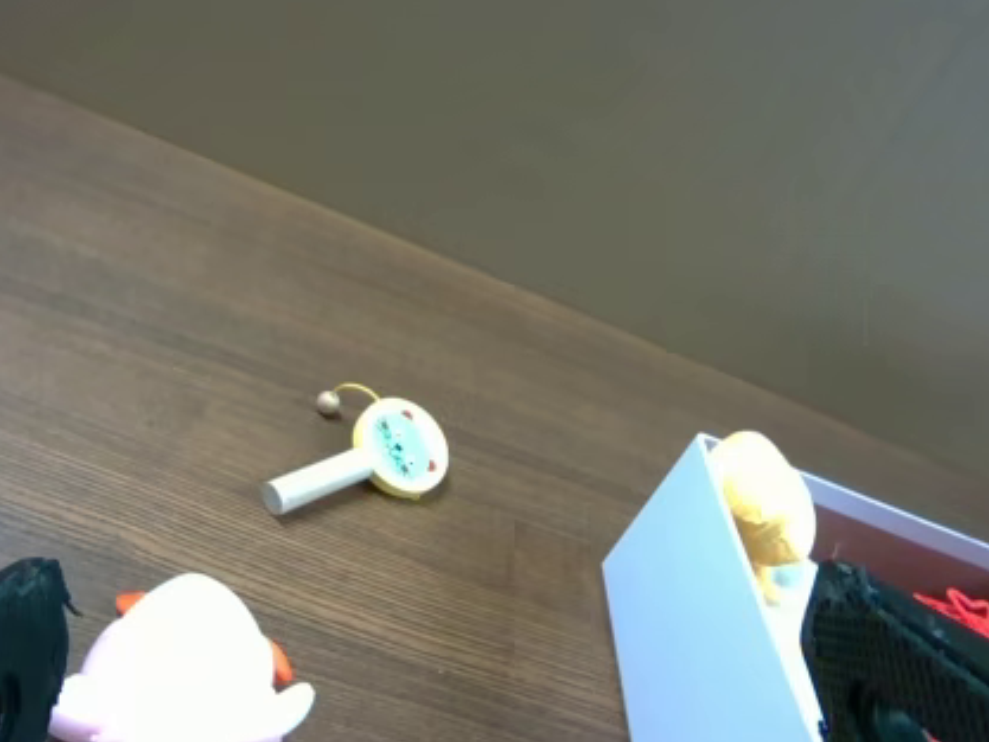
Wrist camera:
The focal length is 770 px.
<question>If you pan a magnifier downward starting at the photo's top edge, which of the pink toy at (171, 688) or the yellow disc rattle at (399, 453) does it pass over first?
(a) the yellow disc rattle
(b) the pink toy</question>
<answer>(a)</answer>
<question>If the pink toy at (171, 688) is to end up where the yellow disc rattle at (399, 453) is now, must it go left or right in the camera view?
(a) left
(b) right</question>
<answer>(b)</answer>
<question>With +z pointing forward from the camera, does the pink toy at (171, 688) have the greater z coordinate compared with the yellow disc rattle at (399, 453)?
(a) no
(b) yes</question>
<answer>(a)</answer>
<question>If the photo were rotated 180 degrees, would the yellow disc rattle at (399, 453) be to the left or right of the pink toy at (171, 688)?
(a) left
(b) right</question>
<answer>(a)</answer>
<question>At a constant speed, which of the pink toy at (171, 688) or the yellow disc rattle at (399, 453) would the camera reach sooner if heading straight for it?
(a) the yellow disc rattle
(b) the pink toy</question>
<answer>(b)</answer>
